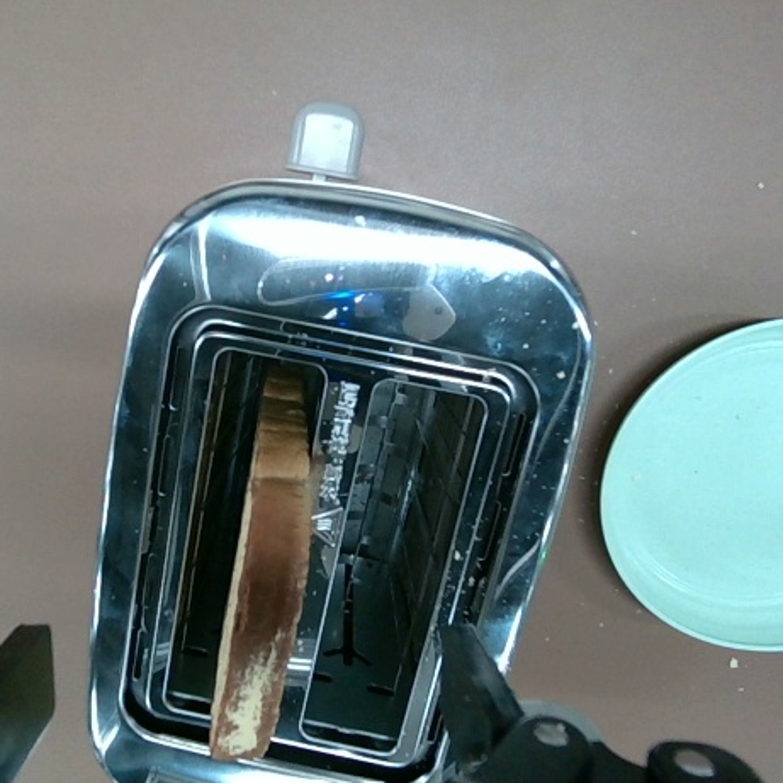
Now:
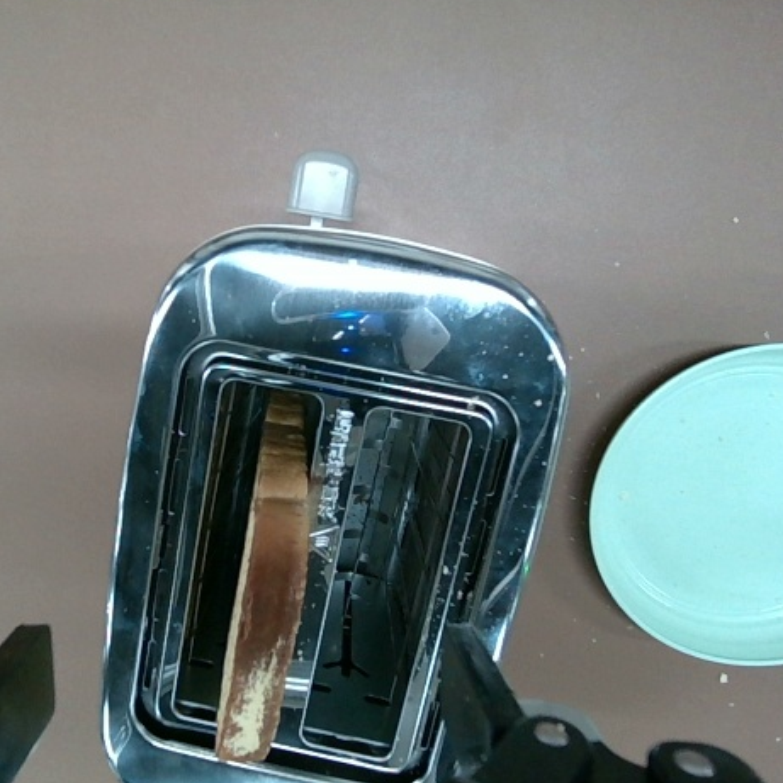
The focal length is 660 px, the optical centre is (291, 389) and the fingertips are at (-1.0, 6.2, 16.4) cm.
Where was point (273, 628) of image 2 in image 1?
[272, 620]
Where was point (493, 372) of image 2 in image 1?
[512, 341]
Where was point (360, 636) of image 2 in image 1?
[362, 622]
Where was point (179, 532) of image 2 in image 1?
[170, 514]
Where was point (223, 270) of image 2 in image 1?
[217, 229]
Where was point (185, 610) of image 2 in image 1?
[178, 597]
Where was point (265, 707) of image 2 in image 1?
[263, 704]
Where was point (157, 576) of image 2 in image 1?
[146, 561]
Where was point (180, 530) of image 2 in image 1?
[171, 512]
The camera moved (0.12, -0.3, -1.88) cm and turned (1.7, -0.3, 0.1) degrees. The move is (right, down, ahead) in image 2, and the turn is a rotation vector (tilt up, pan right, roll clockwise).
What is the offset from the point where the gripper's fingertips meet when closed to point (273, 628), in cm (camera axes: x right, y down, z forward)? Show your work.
In image 1: (272, 620)
Lens distortion: small
With the camera's turn undone = (272, 620) rotated by (-1.7, 0.3, -0.1) degrees = (276, 642)
Parallax in y = 642 - 628 = 14 px
Pixels from centre = 642 - 389 = 253 px
Depth = (focal length * move down - pixels from centre * move ahead) / parallax = (660 * (-0.3) - 253 * (-1.88)) / 14 = (-198 - (-475.64)) / 14 = 277.64 / 14 = 19.8 cm
Right of the camera = (x - centre x) * depth / focal length = (273 - 291) * 19.8 / 660 = -0.5 cm
Down from the camera = (y - centre y) * depth / focal length = (628 - 389) * 19.8 / 660 = 7.2 cm
Offset = (right, down, depth) - fingertips = (-0.5, 7.2, 19.8) - (-1.0, 6.2, 16.4) = (0.5, 1.0, 3.4) cm
Between the fingers? no
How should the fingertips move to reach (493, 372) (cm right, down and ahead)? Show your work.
In image 1: (512, 341)
Lens distortion: small
With the camera's turn undone = (512, 341) rotated by (-1.7, 0.3, -0.1) degrees = (515, 360)
Parallax in x = 515 - 493 = 22 px
Pixels from centre = 515 - 291 = 224 px
Depth = (focal length * move right - pixels from centre * move ahead) / parallax = (660 * 0.12 - 224 * (-1.88)) / 22 = (79.2 - (-421.12)) / 22 = 500.32 / 22 = 22.7 cm
Right of the camera = (x - centre x) * depth / focal length = (493 - 291) * 22.7 / 660 = 6.9 cm
Down from the camera = (y - centre y) * depth / focal length = (372 - 389) * 22.7 / 660 = -0.6 cm
Offset = (right, down, depth) - fingertips = (6.9, -0.6, 22.7) - (-1.0, 6.2, 16.4) = (7.9, -6.8, 6.3) cm
Between the fingers? no
